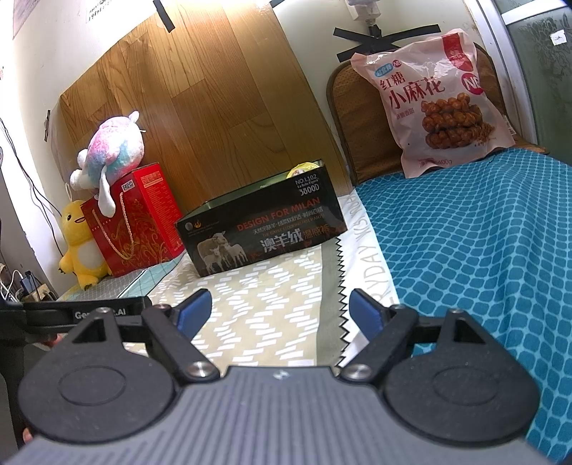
In the comparison between pixel (478, 114) and pixel (195, 141), the closer to the camera is pixel (478, 114).
The depth of pixel (267, 140) is 0.437 m.
Looking through the camera, pixel (170, 77) is about 0.414 m away.
